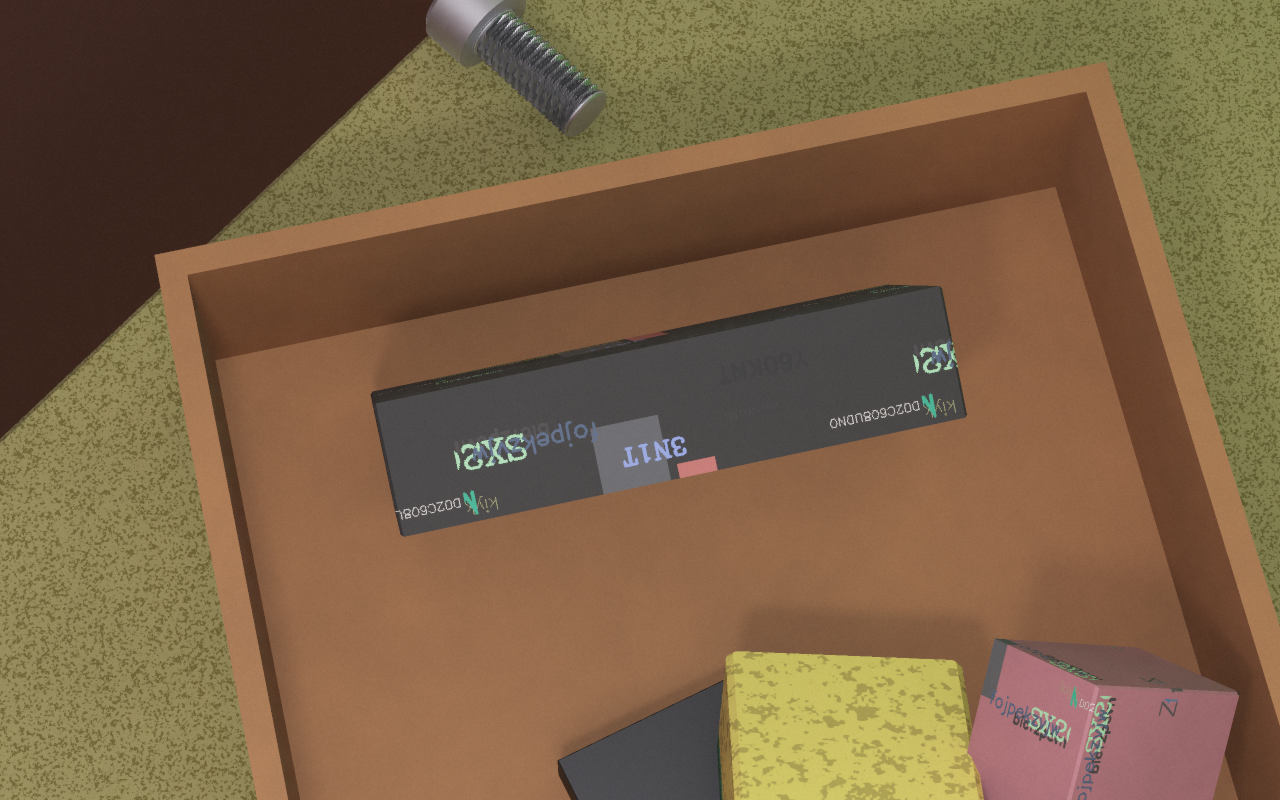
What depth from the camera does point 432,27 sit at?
104.6cm

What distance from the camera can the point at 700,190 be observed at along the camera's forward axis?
983 mm

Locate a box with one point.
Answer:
[667, 405]

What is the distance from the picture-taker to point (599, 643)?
99.0cm

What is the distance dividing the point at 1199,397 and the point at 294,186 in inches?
12.16

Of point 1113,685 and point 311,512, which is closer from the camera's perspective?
point 1113,685

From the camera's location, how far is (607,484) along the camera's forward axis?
91.9 centimetres

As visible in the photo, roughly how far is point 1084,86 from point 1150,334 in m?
0.081

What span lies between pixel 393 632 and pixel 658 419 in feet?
0.421

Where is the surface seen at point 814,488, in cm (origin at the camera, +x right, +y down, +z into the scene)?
(5.6, 2.8, 100.9)

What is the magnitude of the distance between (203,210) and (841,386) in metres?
0.942

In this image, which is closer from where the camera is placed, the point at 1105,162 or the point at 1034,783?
the point at 1034,783

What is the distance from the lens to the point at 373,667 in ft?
3.237

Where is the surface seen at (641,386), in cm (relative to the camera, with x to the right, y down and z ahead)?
(0.0, -0.4, 91.9)

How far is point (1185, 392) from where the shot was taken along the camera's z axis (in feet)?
3.098

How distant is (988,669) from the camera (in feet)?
2.953

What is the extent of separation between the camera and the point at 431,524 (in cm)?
91.5
